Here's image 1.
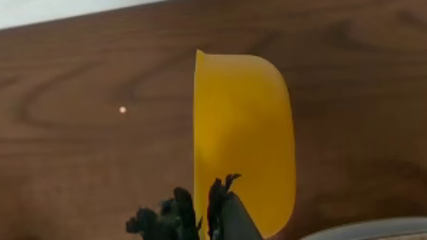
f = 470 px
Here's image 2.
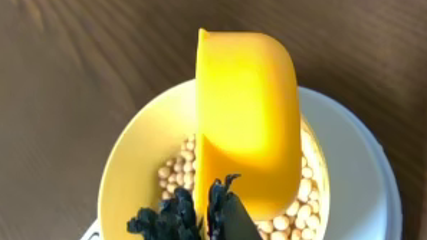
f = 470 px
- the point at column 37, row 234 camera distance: 36.0 centimeters
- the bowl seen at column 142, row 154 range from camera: 26.6 centimeters
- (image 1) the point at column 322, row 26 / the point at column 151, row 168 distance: 23.4 centimeters
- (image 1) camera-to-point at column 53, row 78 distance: 48.1 centimeters
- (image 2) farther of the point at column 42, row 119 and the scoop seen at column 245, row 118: The point at column 42, row 119
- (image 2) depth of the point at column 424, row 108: 28.2 centimeters
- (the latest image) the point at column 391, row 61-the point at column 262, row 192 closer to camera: The point at column 262, row 192
